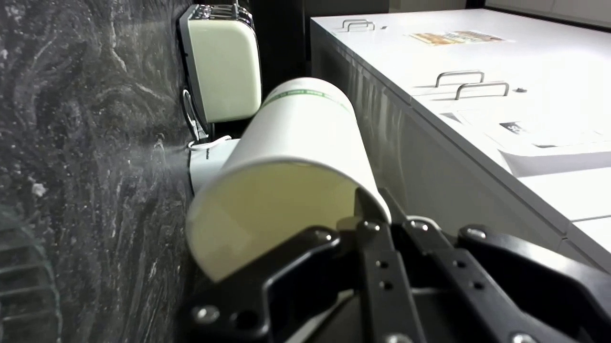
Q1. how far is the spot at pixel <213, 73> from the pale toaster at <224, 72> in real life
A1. The distance is about 1 in.

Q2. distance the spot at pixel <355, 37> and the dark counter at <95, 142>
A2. About 42 in, straight-line.

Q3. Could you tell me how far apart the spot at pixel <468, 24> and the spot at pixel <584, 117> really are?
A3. That's roughly 40 in.

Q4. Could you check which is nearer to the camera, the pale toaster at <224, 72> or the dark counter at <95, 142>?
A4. Looks like the dark counter.

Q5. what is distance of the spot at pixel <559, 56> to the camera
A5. Looks like 37 in.

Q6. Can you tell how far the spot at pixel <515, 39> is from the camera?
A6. I'd say 46 in.

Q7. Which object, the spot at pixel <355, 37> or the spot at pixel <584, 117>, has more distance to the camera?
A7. It's the spot at pixel <355, 37>.

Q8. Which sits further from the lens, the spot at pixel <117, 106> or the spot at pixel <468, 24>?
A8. The spot at pixel <468, 24> is further.

